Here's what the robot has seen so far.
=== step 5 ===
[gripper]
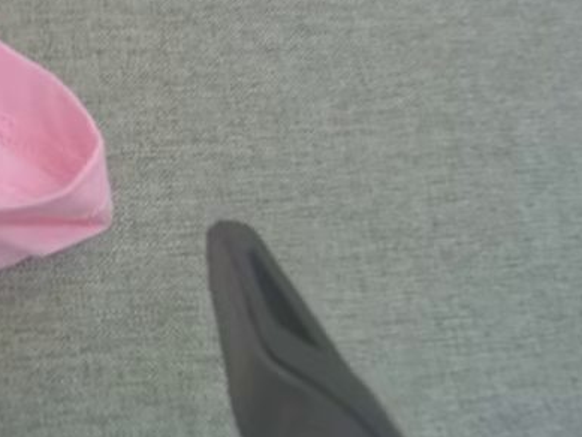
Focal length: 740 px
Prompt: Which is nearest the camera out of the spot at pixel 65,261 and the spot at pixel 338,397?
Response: the spot at pixel 338,397

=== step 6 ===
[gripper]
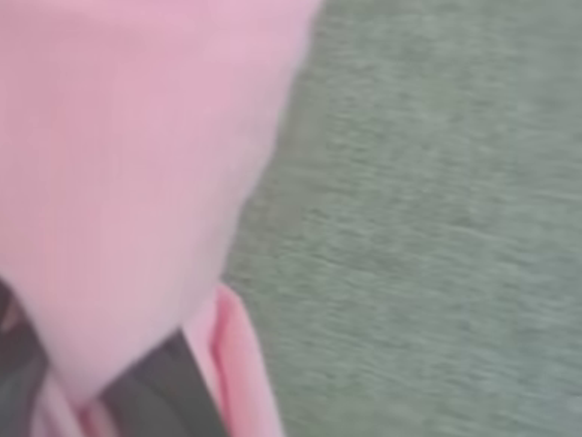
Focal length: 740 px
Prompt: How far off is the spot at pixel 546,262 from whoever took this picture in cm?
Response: 16.2 centimetres

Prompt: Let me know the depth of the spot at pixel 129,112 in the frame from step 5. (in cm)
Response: 15.1 centimetres

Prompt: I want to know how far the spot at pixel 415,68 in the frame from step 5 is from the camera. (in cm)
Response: 18.3 centimetres

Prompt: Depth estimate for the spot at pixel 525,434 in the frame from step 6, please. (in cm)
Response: 15.9 centimetres

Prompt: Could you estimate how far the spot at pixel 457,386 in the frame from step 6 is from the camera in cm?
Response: 15.7 centimetres

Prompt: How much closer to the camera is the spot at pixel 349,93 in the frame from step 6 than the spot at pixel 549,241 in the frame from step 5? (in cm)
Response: 2.6 centimetres

